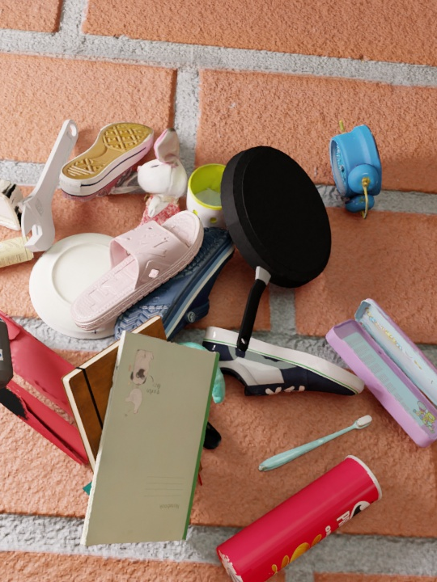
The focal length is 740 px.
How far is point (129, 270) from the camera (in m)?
1.026
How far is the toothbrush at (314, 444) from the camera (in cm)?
104.4
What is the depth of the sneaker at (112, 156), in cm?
119.2
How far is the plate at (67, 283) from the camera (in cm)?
112.5
